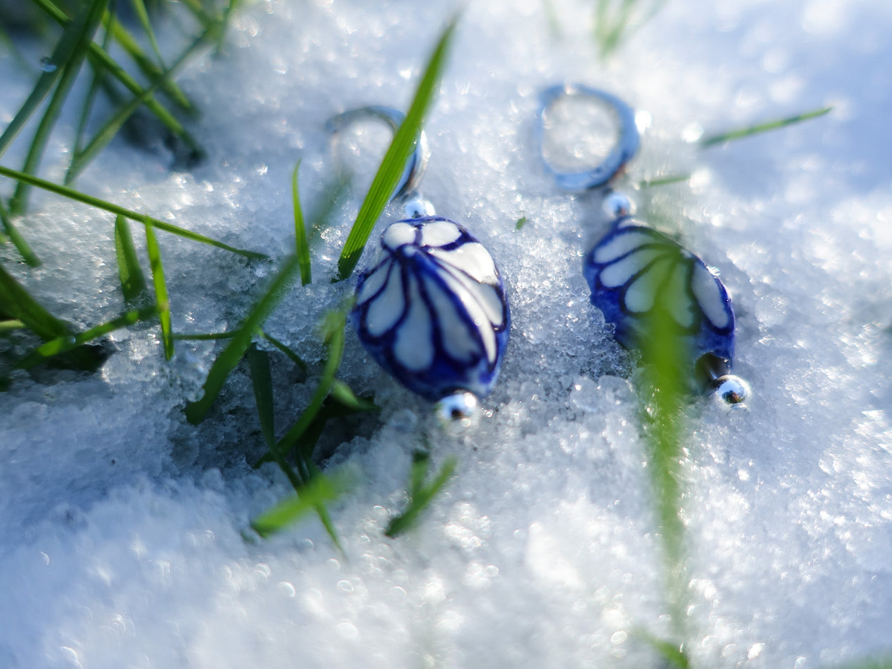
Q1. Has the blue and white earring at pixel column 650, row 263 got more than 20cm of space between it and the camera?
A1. No

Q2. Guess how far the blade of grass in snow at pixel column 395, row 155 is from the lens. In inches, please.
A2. 2.7in

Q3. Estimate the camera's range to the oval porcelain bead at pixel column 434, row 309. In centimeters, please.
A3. 6.6cm

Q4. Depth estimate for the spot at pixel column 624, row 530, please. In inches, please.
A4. 2.6in

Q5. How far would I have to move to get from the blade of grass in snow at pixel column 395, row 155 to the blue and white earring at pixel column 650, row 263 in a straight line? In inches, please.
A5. 1.0in

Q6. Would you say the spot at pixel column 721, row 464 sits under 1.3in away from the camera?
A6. No

